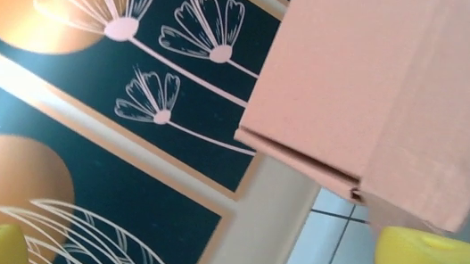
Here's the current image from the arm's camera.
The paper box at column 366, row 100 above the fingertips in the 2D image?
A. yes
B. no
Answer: A
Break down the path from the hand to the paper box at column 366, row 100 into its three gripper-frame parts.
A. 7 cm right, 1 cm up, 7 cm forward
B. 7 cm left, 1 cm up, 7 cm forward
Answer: A
